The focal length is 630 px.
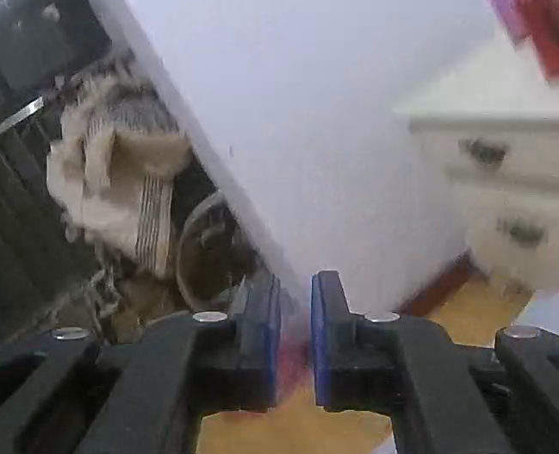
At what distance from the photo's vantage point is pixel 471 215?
1.31 meters

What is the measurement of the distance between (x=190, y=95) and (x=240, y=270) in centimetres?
66.2

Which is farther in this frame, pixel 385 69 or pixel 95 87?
pixel 95 87

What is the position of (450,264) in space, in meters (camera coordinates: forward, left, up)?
(1.622, -0.432, -0.102)

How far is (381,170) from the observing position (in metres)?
1.53

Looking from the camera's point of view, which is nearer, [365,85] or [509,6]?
[509,6]

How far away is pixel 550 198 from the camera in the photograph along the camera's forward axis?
40.52 inches

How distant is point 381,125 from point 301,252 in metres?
0.35

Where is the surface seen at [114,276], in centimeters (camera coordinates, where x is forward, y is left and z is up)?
(189.0, 48.3, -15.2)

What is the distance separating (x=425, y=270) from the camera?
1.61 metres

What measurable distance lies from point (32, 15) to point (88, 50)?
334 mm

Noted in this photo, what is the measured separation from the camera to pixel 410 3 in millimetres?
1469

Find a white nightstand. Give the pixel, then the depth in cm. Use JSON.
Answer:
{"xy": [551, 139], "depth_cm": 93.1}

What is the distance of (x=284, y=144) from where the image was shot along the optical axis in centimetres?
146.3

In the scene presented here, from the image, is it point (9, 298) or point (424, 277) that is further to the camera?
point (9, 298)

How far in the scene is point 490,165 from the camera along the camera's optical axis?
44.43 inches

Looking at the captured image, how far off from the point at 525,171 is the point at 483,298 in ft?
1.91

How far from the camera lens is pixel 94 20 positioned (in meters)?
2.99
